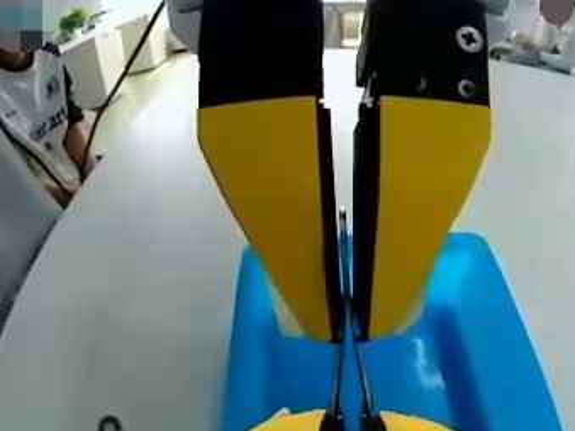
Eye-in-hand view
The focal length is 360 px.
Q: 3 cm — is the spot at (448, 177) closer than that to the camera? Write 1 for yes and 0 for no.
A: 0
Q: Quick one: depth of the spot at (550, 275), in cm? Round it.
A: 20 cm
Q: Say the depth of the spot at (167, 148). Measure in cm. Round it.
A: 39 cm
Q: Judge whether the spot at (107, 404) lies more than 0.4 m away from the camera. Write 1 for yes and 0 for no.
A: 0
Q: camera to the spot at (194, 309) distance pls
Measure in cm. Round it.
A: 21 cm
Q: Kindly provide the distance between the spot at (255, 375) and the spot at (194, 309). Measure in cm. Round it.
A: 8 cm
